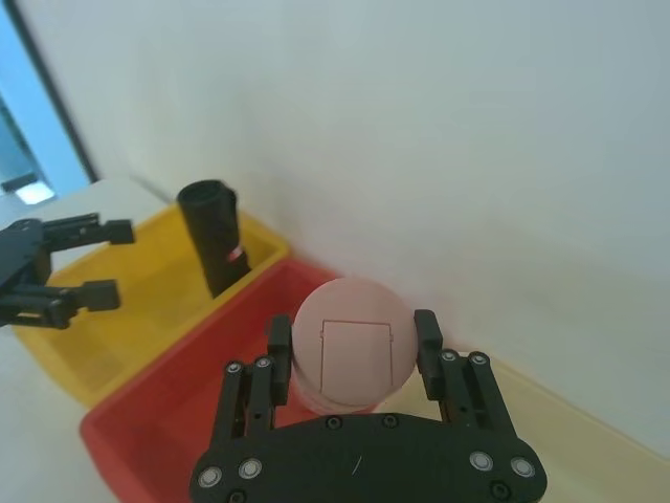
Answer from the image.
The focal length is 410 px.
Okay, how far behind the point at (627, 206) does the point at (546, 326) sit? I need it in mm. Roughly is fine.
=> 83 mm
how far away is the pink-lidded jar at (352, 352) from the camera in this shot
I need it in mm. Roughly is fine.
=> 158 mm
Estimate how far the point at (546, 326) lies from the pink-lidded jar at (352, 352) in the physical scene. I need it in mm. Roughly is fine.
=> 204 mm
From this vantage point, how far off is the point at (582, 301)? I need it in mm. Roughly is fine.
=> 265 mm
Tell me how far into the scene the point at (434, 353) sits, measured from the camera. I need it in mm. Roughly is fine.
=> 158 mm
